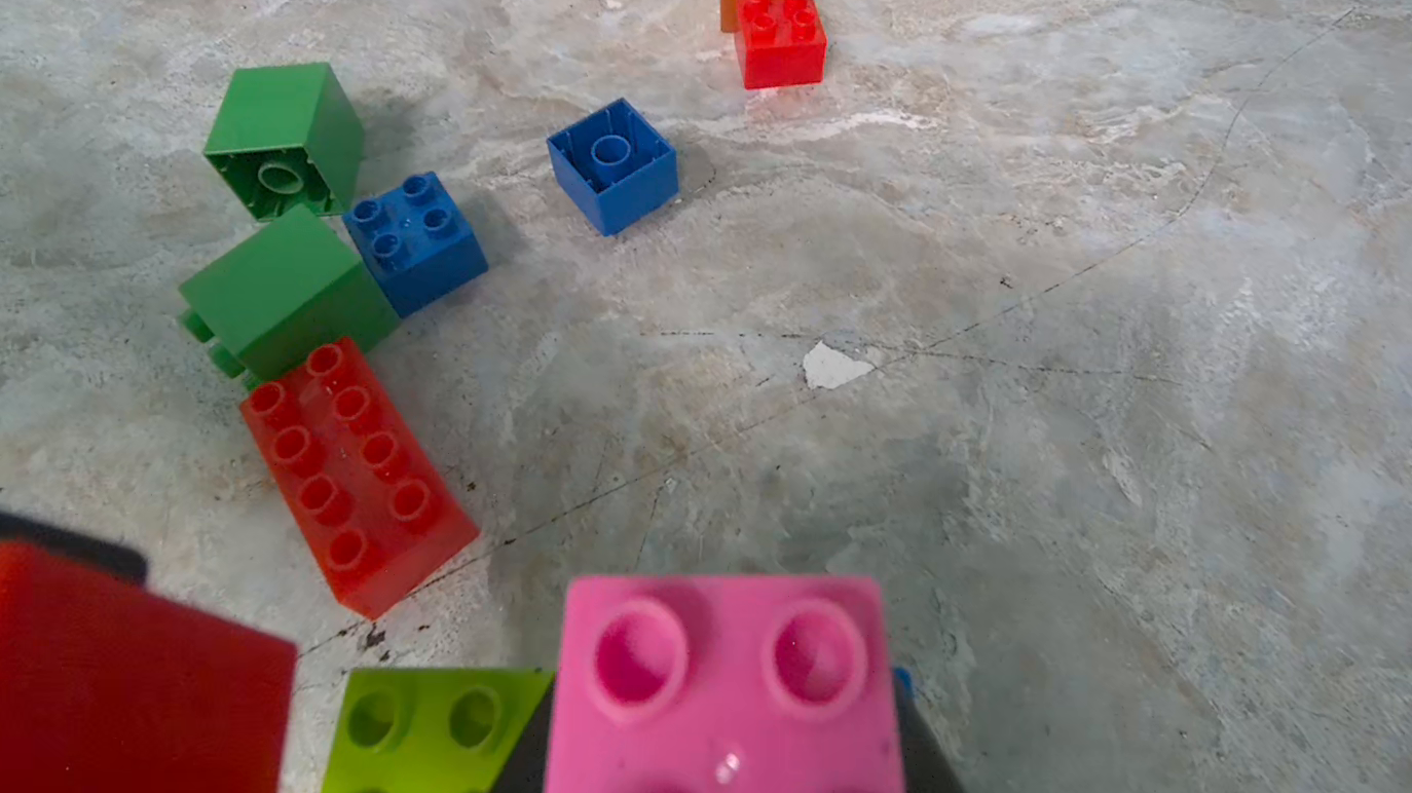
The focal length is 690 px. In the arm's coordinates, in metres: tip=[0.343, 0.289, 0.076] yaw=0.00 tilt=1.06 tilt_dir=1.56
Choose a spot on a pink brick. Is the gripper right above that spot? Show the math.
Pink brick: at (717, 751)
Spot straight below the gripper: (713, 689)
Gap right in the image ≈ 0.000 m
Gap up in the image ≈ -0.008 m
Image right, in the arm's axes = (cos(yaw), sin(yaw)) = (cos(0.00), sin(0.00)) = (1.000, 0.000)
Image up, in the arm's axes = (-sin(yaw), cos(yaw)) = (0.000, 1.000)
Move = gap right * image right + gap up * image up = 0.000 * (1.000, 0.000) + (-0.008) * (0.000, 1.000) = (0.000, -0.008) m
New position = tip + move = (0.343, 0.289) + (0.000, -0.008) = (0.343, 0.281) m
Distance to move = sqrt(0.000^2 + (-0.008)^2) = 0.008 m
Lined up (within 0.02 m)? 0.008 < 0.02, so yes
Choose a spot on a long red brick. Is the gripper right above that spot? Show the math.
Long red brick: at (357, 475)
Spot straight below the gripper: (713, 689)
Gap right in the image ≈ -0.090 m
Gap up in the image ≈ 0.052 m
Image right, in the arm's axes = (cos(yaw), sin(yaw)) = (cos(0.00), sin(0.00)) = (1.000, 0.000)
Image up, in the arm's axes = (-sin(yaw), cos(yaw)) = (0.000, 1.000)
Move = gap right * image right + gap up * image up = -0.090 * (1.000, 0.000) + 0.052 * (0.000, 1.000) = (-0.090, 0.052) m
New position = tip + move = (0.343, 0.289) + (-0.090, 0.052) = (0.253, 0.341) m
Distance to move = sqrt((-0.090)^2 + 0.052^2) = 0.104 m
Lined up (within 0.02 m)? 0.104 >= 0.02, so no
